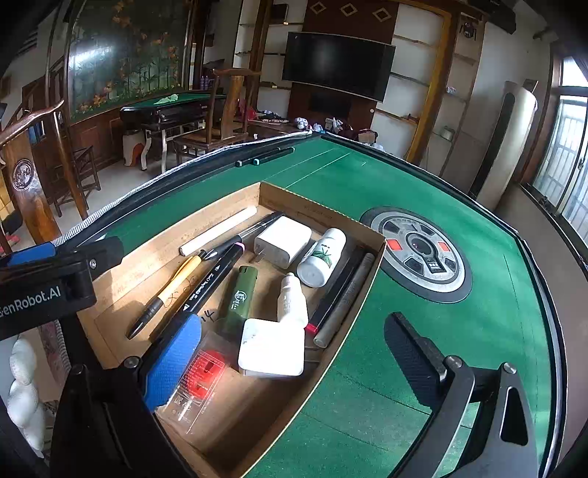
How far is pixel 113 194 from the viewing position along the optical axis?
62.05 inches

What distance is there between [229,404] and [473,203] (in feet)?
2.705

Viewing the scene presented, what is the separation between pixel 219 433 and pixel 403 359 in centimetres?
14.2

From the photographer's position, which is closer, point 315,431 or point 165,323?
point 315,431

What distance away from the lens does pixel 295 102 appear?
2.404m

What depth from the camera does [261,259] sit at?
259 mm

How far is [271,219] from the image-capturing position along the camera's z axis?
12.13 inches

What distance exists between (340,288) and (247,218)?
0.538 ft

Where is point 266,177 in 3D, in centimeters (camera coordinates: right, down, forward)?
(-5.2, -13.7, 42.8)

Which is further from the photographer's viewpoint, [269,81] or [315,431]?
[269,81]

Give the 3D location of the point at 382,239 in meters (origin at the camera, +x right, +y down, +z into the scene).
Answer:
(0.114, -0.010, 0.271)

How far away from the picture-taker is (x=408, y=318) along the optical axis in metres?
0.231

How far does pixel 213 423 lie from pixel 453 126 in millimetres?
2539

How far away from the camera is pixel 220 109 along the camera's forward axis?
4.282 feet

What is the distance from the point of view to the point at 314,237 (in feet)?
0.992

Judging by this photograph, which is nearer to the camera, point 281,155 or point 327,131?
point 281,155

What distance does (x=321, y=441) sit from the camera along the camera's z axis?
129 mm
